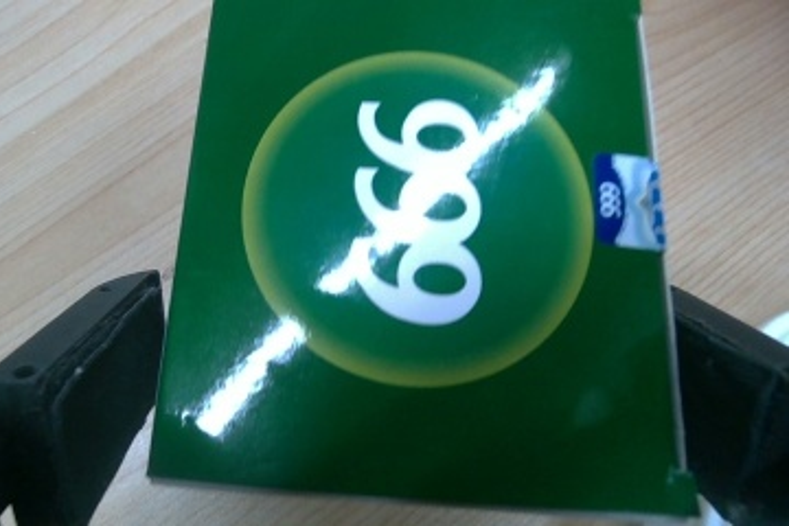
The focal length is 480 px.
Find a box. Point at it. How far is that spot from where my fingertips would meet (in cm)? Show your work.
Where the fingertips would meet: at (365, 294), depth: about 11.4 cm
Box: at (459, 334), depth: about 7.1 cm
Forward = object depth - fingertip depth = 7.1 - 11.4 = -4.3 cm
Right of the fingertips: about 1.0 cm
Down from the fingertips: about 0.3 cm
Distance = sqrt(forward^2 + right^2 + down^2) = sqrt((-4.3)^2 + 1.0^2 + 0.3^2) = 4.4 cm
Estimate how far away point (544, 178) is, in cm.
7.9
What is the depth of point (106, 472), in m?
0.07
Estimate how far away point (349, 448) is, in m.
0.06
